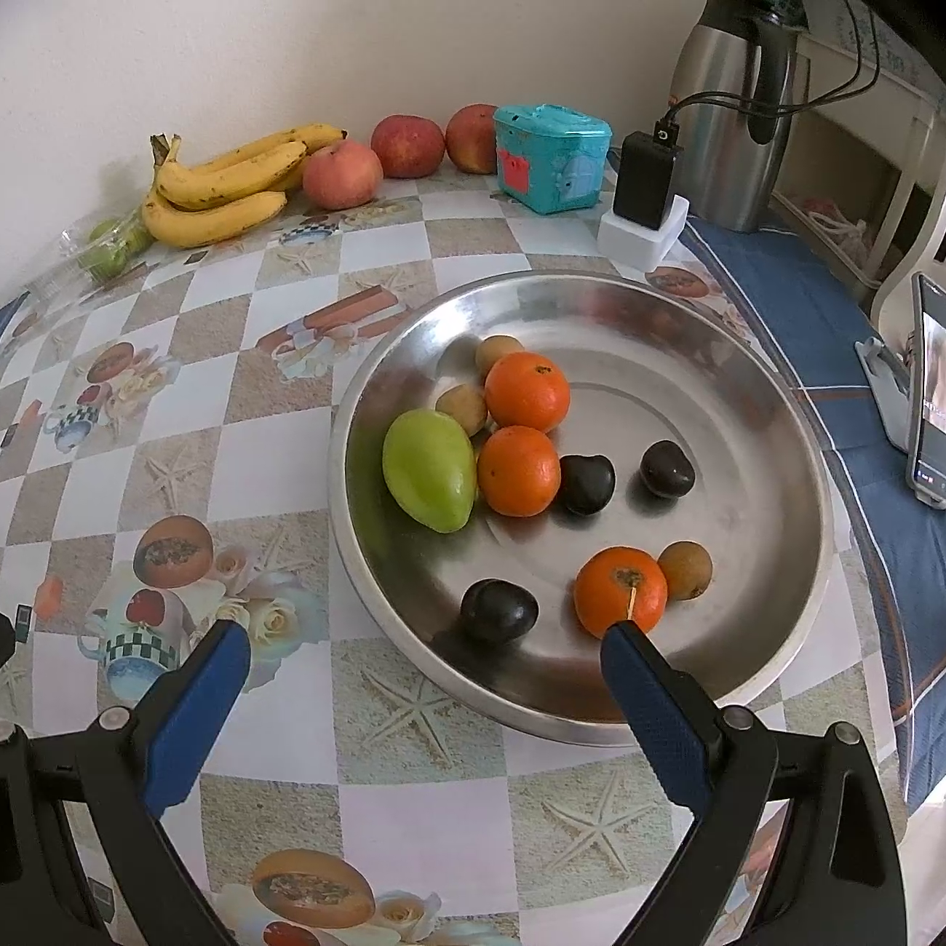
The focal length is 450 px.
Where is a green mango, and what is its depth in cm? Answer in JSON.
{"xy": [428, 470], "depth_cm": 17.2}
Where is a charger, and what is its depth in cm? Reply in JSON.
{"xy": [643, 201], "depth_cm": 22.9}
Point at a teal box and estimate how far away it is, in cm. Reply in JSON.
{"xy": [550, 157], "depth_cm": 25.6}
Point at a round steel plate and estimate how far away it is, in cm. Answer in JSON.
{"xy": [789, 452], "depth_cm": 16.7}
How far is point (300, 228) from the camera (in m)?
0.328
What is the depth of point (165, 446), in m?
0.236
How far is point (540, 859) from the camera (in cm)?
12.8
